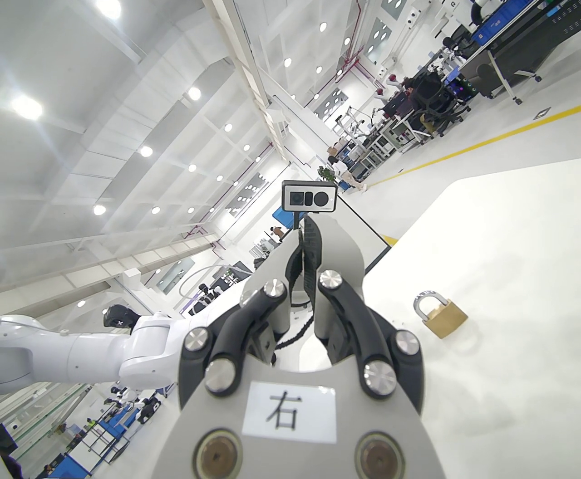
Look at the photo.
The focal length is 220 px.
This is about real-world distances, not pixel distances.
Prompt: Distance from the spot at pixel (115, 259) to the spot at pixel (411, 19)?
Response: 9.09 m.

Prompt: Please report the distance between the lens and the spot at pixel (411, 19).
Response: 4.73 m.

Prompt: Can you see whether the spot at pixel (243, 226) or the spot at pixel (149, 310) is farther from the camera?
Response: The spot at pixel (243, 226).

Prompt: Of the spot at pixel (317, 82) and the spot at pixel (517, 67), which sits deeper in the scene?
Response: The spot at pixel (317, 82).

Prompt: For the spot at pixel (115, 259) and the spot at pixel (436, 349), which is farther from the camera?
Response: The spot at pixel (115, 259).

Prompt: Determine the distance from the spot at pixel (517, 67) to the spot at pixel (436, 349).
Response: 3.61 m.

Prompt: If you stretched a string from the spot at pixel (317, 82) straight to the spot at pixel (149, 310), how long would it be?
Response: 7.70 m.

